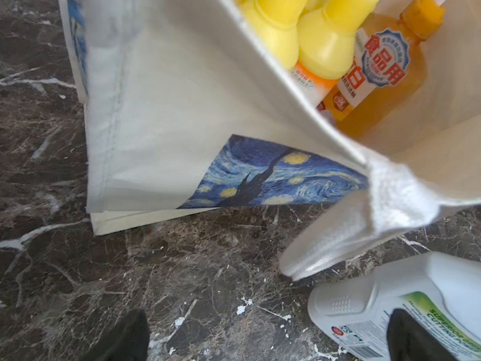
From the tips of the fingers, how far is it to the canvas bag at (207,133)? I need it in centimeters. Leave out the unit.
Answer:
8
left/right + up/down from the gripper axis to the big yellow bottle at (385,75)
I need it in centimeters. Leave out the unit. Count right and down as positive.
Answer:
(12, -4)
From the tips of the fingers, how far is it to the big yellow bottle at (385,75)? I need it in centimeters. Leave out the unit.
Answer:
26
